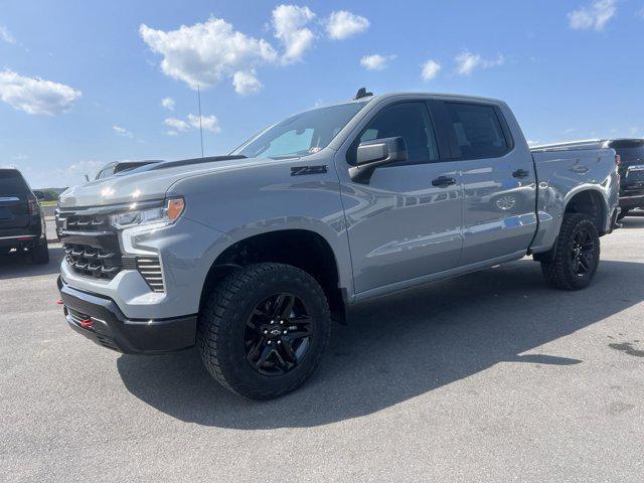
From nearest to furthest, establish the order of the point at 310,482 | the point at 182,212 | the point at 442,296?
the point at 310,482, the point at 182,212, the point at 442,296

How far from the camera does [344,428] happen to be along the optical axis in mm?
2590

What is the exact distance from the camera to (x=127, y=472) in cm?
228

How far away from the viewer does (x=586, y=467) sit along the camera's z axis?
216 cm

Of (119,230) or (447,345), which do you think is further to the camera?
(447,345)

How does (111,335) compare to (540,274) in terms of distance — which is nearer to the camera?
(111,335)

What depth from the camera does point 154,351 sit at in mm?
2631

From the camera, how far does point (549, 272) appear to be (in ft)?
16.5

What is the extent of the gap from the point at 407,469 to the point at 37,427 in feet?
6.83

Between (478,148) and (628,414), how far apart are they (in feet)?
7.74

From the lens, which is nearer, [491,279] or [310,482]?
[310,482]

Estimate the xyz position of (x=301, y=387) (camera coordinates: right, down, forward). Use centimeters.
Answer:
(-13, 94, 308)

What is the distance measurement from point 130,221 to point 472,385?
2.27m

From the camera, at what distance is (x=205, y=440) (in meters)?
2.54

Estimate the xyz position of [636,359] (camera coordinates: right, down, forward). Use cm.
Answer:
(218, 82, 332)

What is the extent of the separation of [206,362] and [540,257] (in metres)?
3.75

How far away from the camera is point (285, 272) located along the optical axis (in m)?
2.92

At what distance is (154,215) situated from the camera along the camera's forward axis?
8.50 ft

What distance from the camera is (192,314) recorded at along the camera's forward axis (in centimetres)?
263

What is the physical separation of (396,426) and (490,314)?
2234 millimetres

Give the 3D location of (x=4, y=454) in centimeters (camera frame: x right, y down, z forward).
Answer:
(-164, 110, 247)

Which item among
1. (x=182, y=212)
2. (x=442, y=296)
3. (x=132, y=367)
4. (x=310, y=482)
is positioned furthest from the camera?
(x=442, y=296)

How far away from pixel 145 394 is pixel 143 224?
47.5 inches
